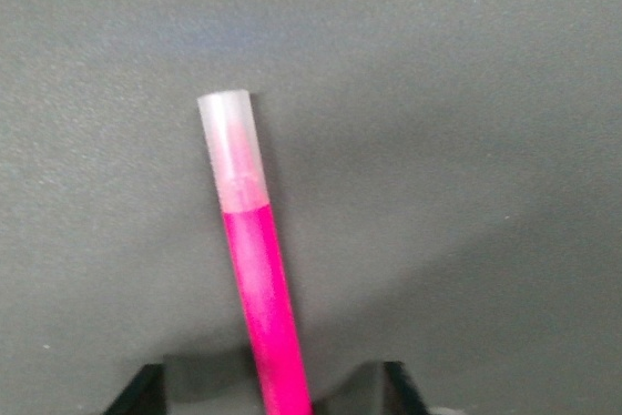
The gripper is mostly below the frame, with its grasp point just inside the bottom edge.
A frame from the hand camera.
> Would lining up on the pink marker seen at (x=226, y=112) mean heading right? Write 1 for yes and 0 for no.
0
